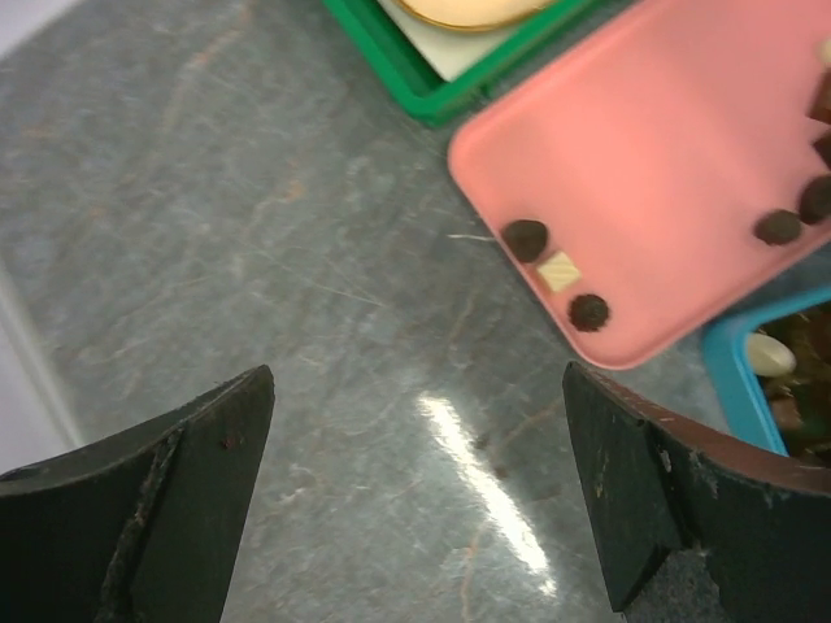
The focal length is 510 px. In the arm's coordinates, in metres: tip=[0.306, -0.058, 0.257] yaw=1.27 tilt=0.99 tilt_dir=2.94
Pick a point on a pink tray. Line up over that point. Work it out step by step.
Pink tray: pixel (658, 136)
Where the gripper would land: (471, 369)
Gap right in the picture ≈ 0.144 m
Gap up in the picture ≈ 0.173 m
Picture right, in the arm's axes = (cos(yaw), sin(yaw)) = (cos(1.27), sin(1.27)) = (0.296, 0.955)
Picture up, in the arm's axes = (-sin(yaw), cos(yaw)) = (-0.955, 0.296)
Move = gap right · picture right + gap up · picture up = 0.144 · (0.296, 0.955) + 0.173 · (-0.955, 0.296) = (-0.123, 0.189) m
Target = tip + move = (0.306, -0.058) + (-0.123, 0.189) = (0.183, 0.131) m
Length of the move = √((-0.123)² + 0.189²) = 0.225 m
Lined up to begin with (within 0.02 m)? 0.225 ≥ 0.02, so no
